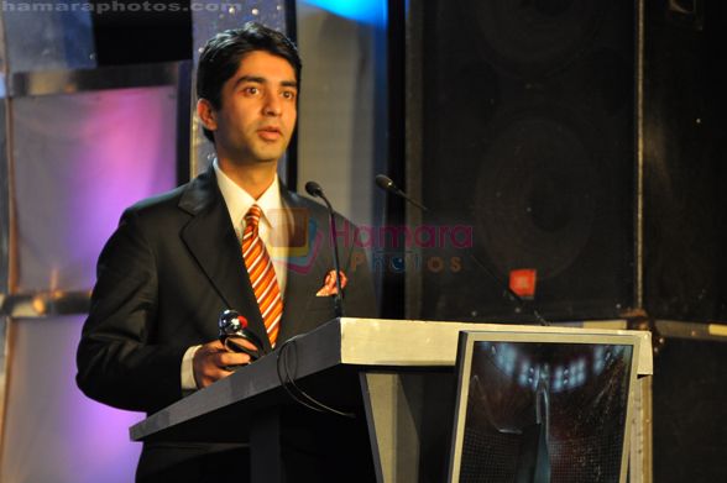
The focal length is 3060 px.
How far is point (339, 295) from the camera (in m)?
4.813
